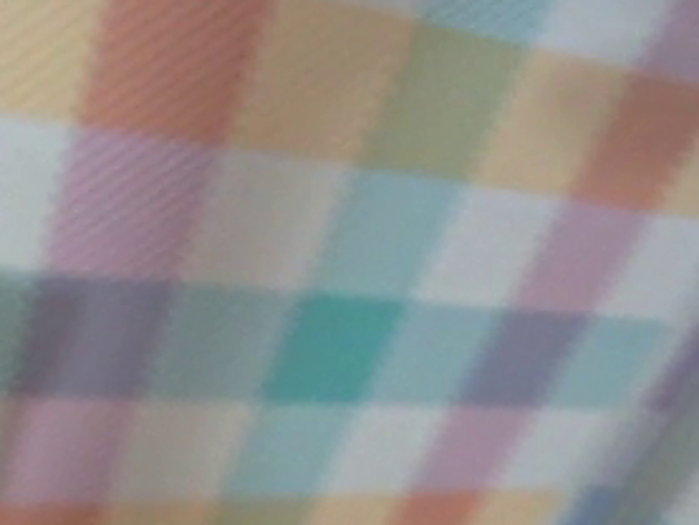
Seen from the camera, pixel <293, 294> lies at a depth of sixty-four centimetres.
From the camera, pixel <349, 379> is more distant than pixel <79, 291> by fifteen centimetres.
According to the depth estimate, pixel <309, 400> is seventy centimetres from the camera.
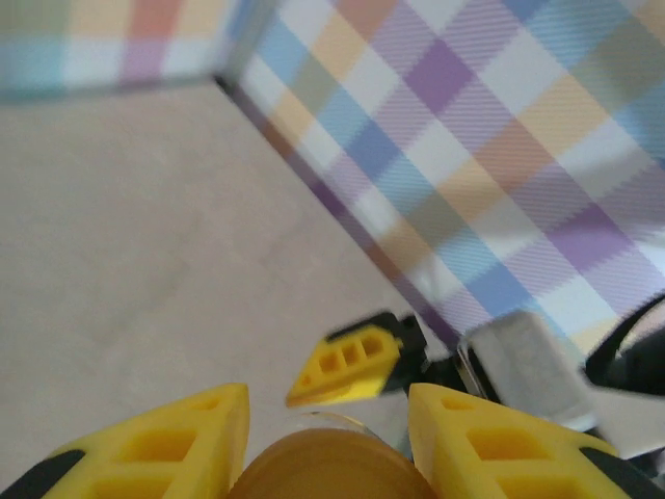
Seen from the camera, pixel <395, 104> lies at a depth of seventy-two centimetres.
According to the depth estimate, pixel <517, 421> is seven centimetres from the camera.
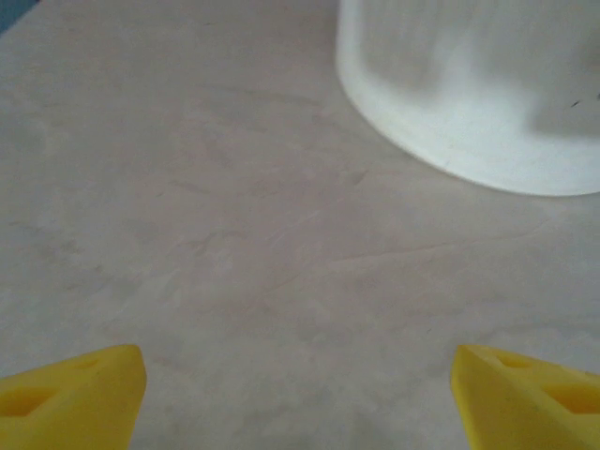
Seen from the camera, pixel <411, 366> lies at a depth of fifteen centimetres.
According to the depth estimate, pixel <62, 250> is sixteen centimetres from the camera.
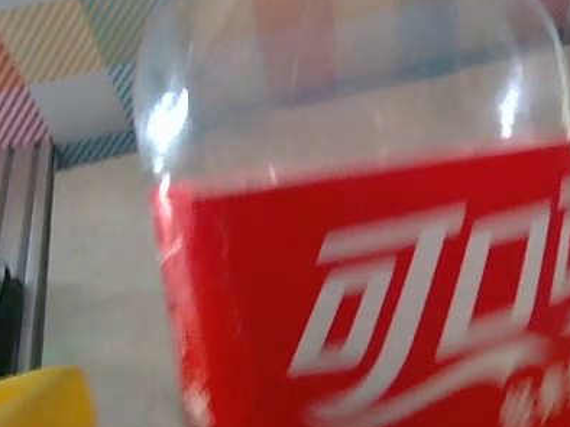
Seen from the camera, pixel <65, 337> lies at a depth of forty-nine centimetres.
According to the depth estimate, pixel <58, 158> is seventy centimetres from the camera.
